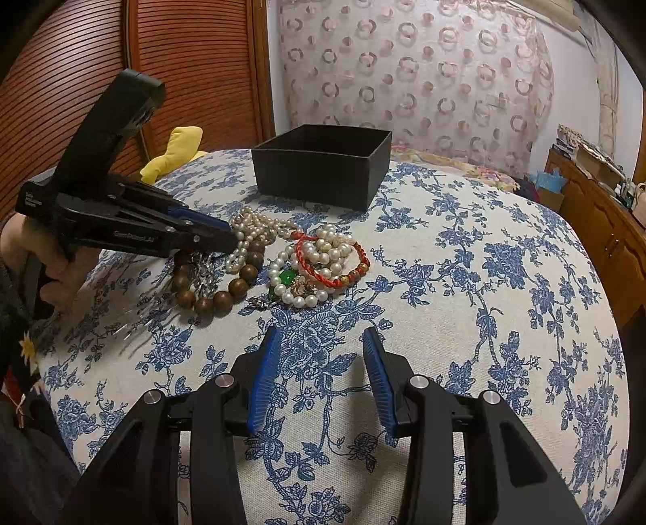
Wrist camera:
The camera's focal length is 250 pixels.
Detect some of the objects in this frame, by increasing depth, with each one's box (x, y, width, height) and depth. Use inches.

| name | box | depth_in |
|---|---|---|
| red braided bracelet | [290, 231, 80, 58] | 6.6 |
| white pearl bracelet | [268, 224, 86, 85] | 6.8 |
| black box | [252, 124, 140, 87] | 8.3 |
| yellow cloth | [140, 126, 66, 59] | 22.4 |

